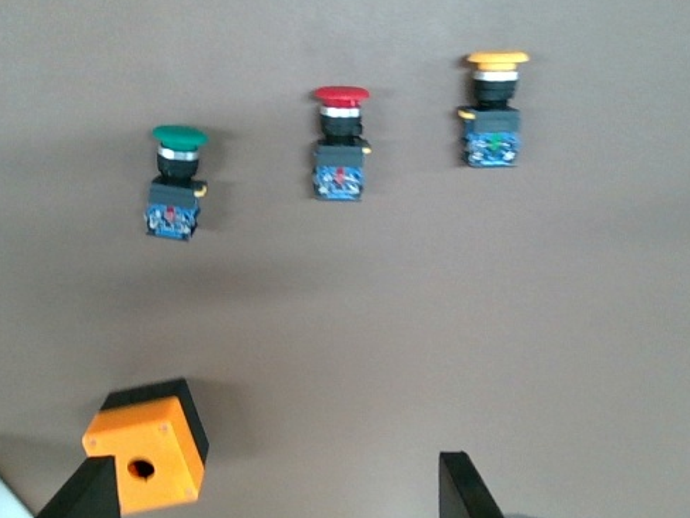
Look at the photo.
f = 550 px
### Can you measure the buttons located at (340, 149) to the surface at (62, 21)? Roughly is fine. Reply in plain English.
A straight line from the buttons located at (340, 149) to the surface at (62, 21) would be 210 millimetres long.

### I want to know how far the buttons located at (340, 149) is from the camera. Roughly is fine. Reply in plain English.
The buttons located at (340, 149) lies at roughly 381 millimetres from the camera.

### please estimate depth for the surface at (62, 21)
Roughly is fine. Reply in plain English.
The distance from the camera to the surface at (62, 21) is 364 millimetres.

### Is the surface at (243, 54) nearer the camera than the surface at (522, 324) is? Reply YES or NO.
YES.

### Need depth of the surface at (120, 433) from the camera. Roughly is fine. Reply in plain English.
The surface at (120, 433) lies at roughly 406 millimetres from the camera.

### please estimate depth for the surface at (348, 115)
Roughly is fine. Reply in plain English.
In this image, the depth of the surface at (348, 115) is roughly 375 millimetres.

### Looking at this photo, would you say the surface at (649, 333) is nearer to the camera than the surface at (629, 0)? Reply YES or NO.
NO.

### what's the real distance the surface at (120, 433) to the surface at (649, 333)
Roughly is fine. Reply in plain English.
Taking depth into account, the surface at (120, 433) and the surface at (649, 333) are 444 millimetres apart.

